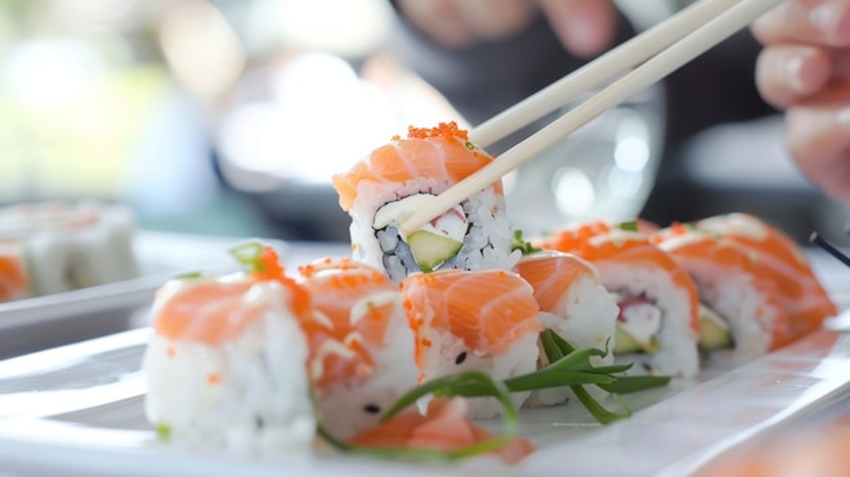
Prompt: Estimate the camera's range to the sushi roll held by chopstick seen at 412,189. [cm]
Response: 56.4 cm

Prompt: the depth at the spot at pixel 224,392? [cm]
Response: 46.2 cm

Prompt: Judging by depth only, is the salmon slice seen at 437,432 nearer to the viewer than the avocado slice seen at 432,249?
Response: Yes

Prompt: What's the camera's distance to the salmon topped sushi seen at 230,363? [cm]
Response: 46.3 cm

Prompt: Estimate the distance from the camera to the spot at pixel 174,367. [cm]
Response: 47.0 cm

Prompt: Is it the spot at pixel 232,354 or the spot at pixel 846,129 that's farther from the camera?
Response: The spot at pixel 846,129

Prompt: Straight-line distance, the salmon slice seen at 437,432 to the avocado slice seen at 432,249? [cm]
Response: 10.0 cm

